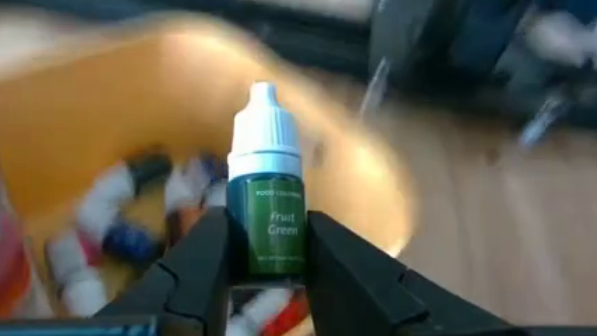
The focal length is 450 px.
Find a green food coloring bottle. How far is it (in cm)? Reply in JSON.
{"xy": [267, 197], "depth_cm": 9.8}
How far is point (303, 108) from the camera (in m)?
0.18
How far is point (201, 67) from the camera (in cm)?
20.8
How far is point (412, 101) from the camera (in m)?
0.31
